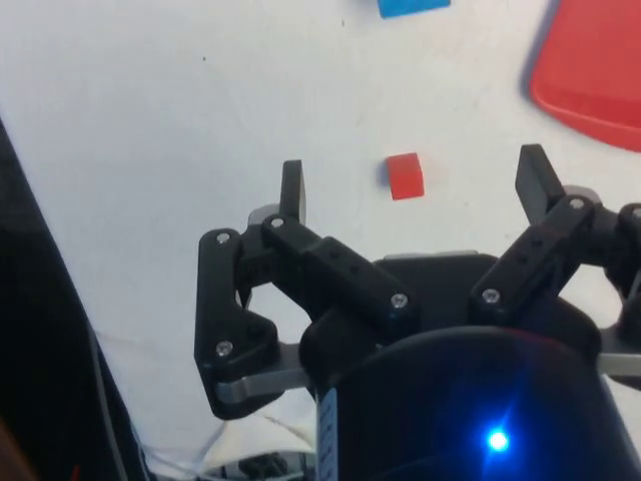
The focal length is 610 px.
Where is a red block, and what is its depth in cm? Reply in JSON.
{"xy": [405, 176], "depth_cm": 54.7}
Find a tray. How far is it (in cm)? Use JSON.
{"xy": [597, 60], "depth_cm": 49.6}
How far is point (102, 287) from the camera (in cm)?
65.3
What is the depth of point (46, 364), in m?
1.300
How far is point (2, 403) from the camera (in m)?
1.226
